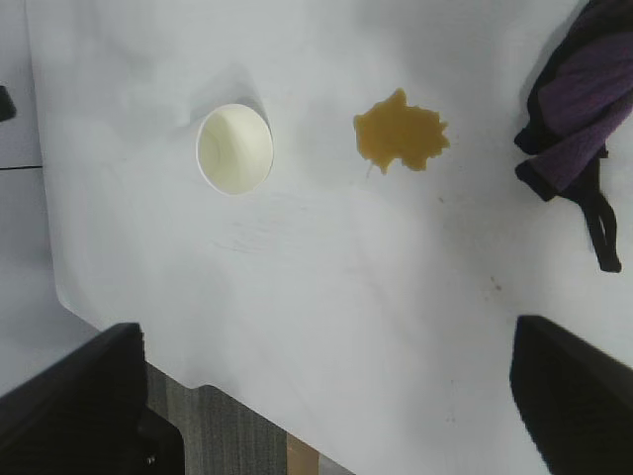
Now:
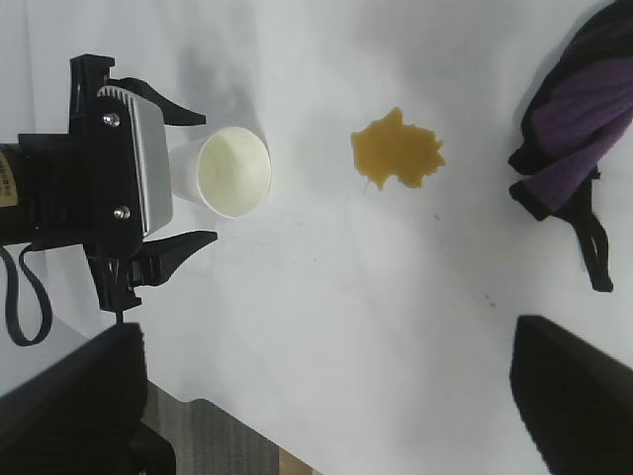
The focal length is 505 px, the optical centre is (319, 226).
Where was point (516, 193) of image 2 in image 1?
[522, 173]
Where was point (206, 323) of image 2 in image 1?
[211, 310]
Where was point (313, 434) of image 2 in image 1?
[318, 419]
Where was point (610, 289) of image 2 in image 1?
[618, 269]
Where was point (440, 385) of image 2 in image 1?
[446, 369]
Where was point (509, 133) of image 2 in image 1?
[515, 113]
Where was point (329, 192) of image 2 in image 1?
[332, 176]
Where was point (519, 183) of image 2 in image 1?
[525, 163]
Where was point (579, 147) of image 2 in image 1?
[586, 125]
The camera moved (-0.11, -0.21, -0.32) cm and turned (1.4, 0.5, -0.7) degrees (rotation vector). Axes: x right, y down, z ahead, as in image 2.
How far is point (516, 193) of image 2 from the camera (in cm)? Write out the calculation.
In image 1: (522, 173)
Lens distortion: small
Without the rotation = (522, 173) rotated by (-1.4, -0.5, 0.7) degrees = (517, 188)
Shift in y = 188 - 193 = -5 px, too small to triangulate
Depth ≈ 24.9 cm
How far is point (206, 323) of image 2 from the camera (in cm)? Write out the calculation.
In image 1: (211, 310)
Lens distortion: small
Without the rotation = (211, 310) rotated by (-1.4, -0.5, 0.7) degrees = (205, 322)
Shift in x = 205 - 206 = -1 px, too small to triangulate
Depth ≈ 49.2 cm
